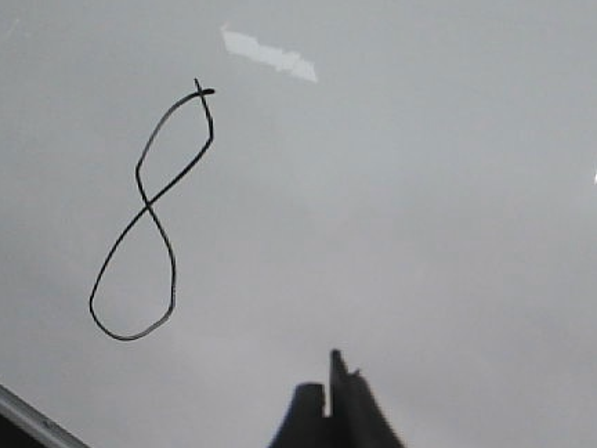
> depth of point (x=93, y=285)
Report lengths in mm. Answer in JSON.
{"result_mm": 458}
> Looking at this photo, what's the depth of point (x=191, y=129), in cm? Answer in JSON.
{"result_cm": 42.5}
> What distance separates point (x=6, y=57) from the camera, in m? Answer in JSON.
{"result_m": 0.490}
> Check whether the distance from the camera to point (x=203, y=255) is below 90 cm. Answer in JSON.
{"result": true}
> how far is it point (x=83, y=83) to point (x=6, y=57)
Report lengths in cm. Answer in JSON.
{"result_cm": 7.2}
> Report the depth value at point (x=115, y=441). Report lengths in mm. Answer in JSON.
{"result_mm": 450}
